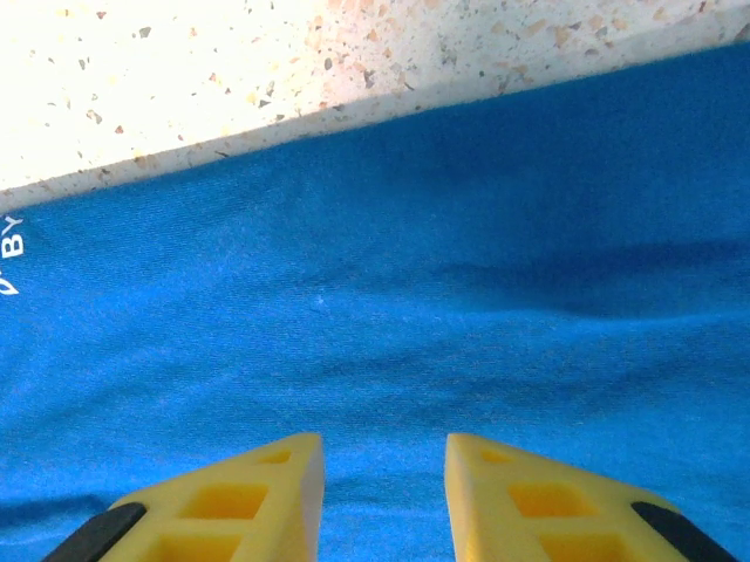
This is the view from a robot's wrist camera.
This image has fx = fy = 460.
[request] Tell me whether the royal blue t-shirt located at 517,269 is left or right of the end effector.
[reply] right
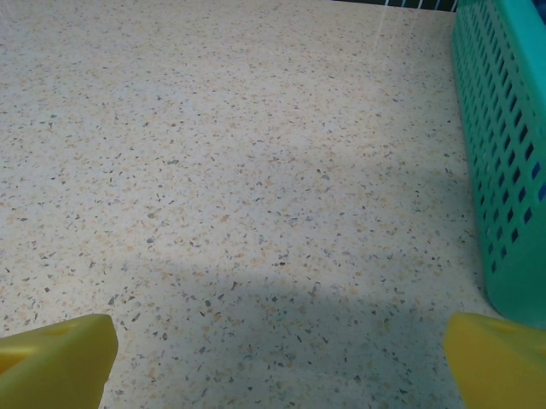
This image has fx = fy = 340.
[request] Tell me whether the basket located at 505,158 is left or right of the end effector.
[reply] right
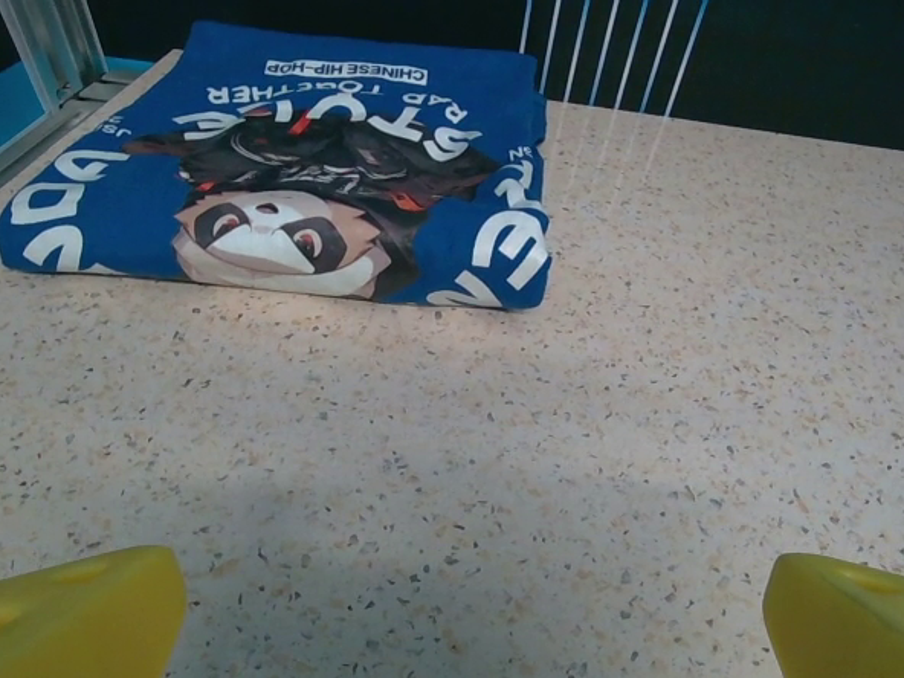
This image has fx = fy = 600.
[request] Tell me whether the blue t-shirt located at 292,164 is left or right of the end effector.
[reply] left
